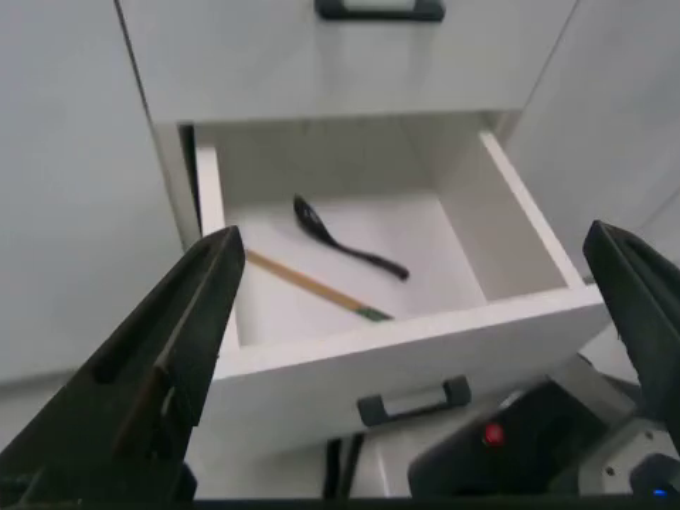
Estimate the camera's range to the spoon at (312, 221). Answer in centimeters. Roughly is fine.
Estimated at 52 centimeters.
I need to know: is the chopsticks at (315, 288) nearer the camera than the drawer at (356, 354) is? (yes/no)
No.
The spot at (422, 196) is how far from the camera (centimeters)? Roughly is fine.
59 centimeters, roughly.
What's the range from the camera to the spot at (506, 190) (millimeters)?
The spot at (506, 190) sits about 460 millimeters away.
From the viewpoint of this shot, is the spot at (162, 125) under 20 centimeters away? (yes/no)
No.
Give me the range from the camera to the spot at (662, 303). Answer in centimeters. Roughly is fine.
It's roughly 9 centimeters from the lens.
